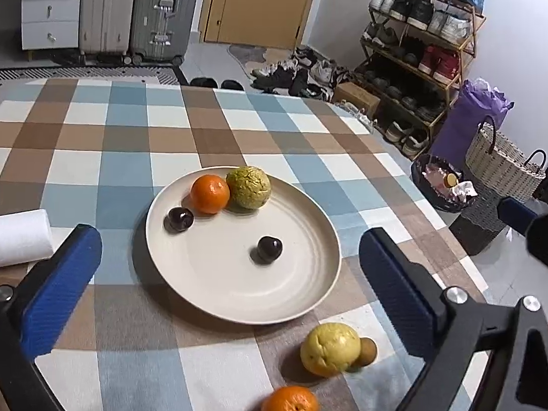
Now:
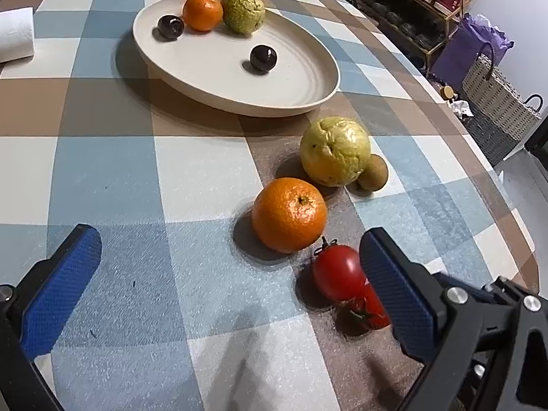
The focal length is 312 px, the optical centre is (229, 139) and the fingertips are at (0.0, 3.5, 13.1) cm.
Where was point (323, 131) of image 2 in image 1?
[319, 346]
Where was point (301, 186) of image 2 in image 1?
[298, 395]
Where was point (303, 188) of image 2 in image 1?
[300, 396]
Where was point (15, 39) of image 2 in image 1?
[35, 246]
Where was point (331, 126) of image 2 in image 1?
[327, 342]
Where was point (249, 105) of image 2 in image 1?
[258, 321]
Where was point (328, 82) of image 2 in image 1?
[331, 262]
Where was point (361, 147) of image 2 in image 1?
[351, 354]
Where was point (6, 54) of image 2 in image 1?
[27, 259]
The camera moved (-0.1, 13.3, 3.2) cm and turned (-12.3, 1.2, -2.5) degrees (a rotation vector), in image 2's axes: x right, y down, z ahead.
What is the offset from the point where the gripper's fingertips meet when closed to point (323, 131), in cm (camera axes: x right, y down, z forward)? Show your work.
Match in image 1: (319, 346)
Lens distortion: too large to triangulate
Estimated depth: about 21.0 cm
Right of the camera: about 6.5 cm
Down from the camera: about -0.5 cm
Offset = (right, down, depth) - fingertips = (6.5, -0.5, 21.0) - (0.0, 3.5, 13.1) = (6.5, -4.0, 7.9) cm
Would the fingertips close on that exact spot? no
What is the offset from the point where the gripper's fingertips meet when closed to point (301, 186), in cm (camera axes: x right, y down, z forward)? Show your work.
Match in image 1: (298, 395)
Lens distortion: too large to triangulate
Estimated depth: about 18.3 cm
Right of the camera: about 4.3 cm
Down from the camera: about 2.9 cm
Offset = (right, down, depth) - fingertips = (4.3, 2.9, 18.3) - (0.0, 3.5, 13.1) = (4.3, -0.6, 5.2) cm
Would the fingertips close on that exact spot? no
